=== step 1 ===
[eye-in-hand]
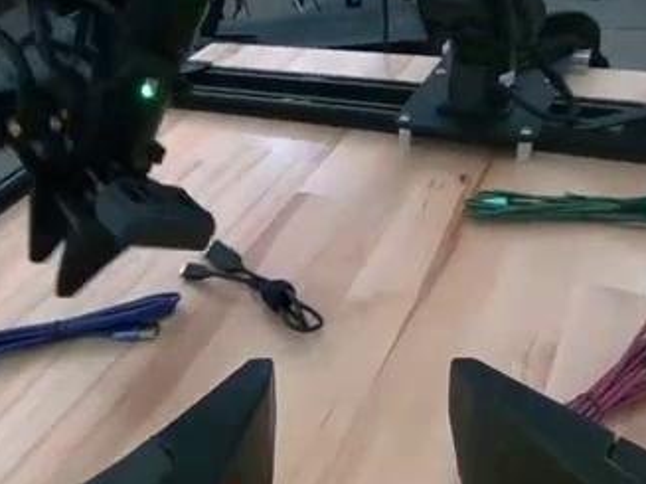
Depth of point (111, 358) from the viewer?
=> 40.8 centimeters
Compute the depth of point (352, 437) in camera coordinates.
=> 34.2 centimeters
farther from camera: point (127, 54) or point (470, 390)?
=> point (127, 54)
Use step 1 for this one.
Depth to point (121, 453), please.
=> 34.7 centimeters
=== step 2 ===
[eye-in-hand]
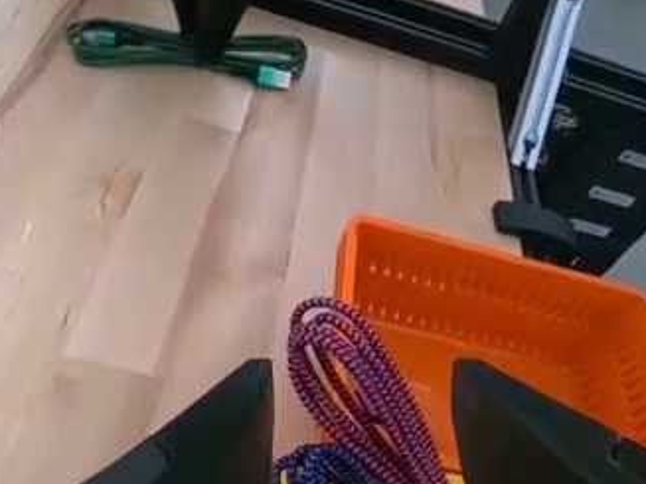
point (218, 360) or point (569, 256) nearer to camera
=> point (218, 360)
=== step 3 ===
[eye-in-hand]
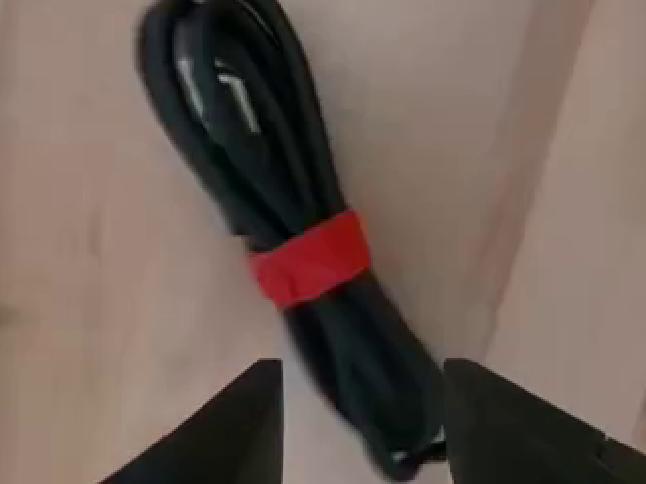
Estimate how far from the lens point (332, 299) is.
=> 13.4 centimeters
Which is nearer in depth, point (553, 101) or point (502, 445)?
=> point (502, 445)
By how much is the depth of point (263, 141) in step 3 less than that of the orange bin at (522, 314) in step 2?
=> 18.1 centimeters
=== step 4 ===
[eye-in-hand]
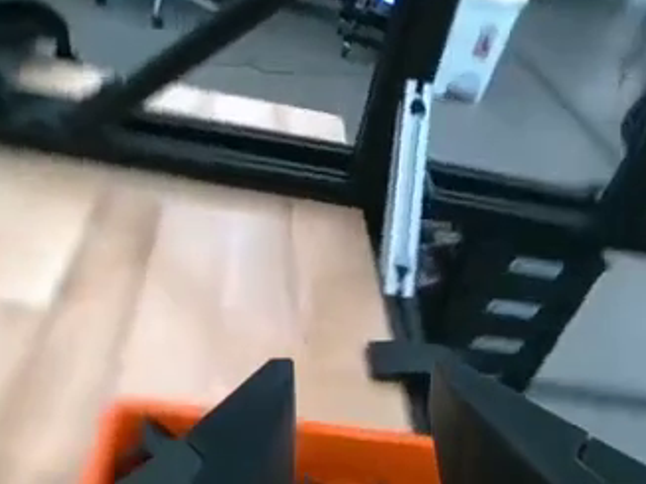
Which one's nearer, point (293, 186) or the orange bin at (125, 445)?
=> the orange bin at (125, 445)
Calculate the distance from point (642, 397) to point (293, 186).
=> 145.2 centimeters
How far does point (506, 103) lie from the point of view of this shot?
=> 346.0 centimeters
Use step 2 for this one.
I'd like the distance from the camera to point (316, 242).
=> 37.5 centimeters
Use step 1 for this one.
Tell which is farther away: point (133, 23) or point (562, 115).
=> point (562, 115)
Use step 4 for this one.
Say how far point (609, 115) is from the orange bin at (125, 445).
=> 395.1 centimeters
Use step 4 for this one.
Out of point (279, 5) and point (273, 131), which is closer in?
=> point (279, 5)
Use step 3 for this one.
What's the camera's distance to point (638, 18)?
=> 15.3 centimeters
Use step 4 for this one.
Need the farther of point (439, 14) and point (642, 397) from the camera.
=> point (642, 397)
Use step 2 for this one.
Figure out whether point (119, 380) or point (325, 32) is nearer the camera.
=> point (119, 380)
